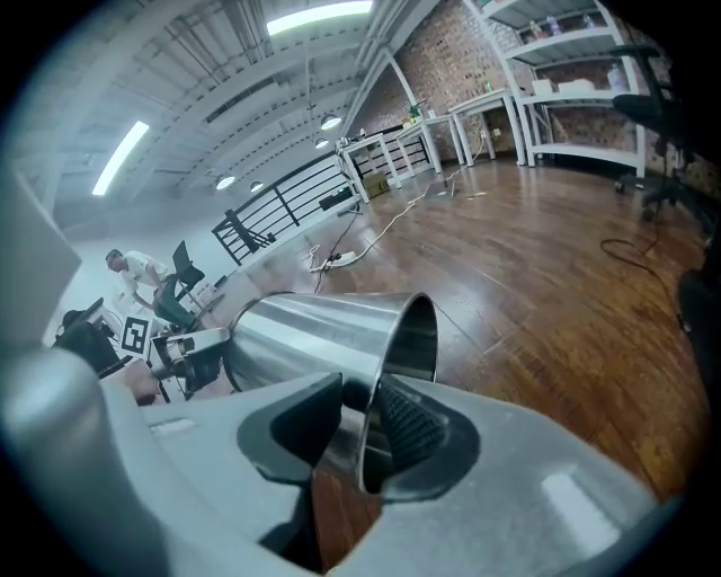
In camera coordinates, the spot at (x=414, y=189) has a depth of 1.59 metres.
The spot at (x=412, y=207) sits 1.09 metres from the camera.
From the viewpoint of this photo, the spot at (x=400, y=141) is 2.20 metres away.
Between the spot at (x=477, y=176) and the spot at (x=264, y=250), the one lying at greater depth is the spot at (x=264, y=250).
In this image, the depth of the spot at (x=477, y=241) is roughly 0.52 metres.
